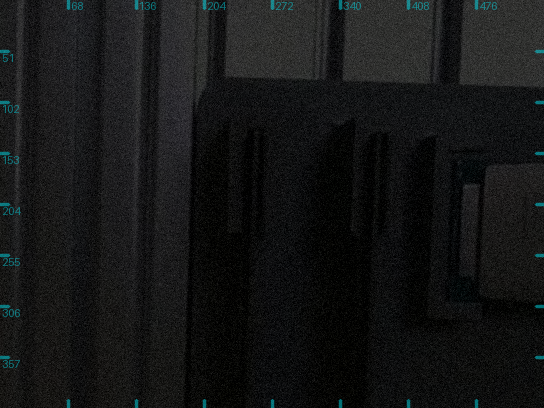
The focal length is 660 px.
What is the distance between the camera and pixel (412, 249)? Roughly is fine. Estimated at 223 millimeters.
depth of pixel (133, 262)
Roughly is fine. I'd say 219 millimeters.
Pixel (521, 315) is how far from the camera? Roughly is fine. About 228 millimeters.
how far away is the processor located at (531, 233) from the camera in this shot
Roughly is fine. Approximately 214 millimeters.
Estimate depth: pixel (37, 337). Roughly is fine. Somewhere near 214 millimeters.
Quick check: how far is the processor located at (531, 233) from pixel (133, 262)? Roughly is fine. I'd say 128 millimeters.
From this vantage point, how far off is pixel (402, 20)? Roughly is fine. Approximately 234 millimeters.
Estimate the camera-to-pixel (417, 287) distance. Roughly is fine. Somewhere near 223 millimeters.
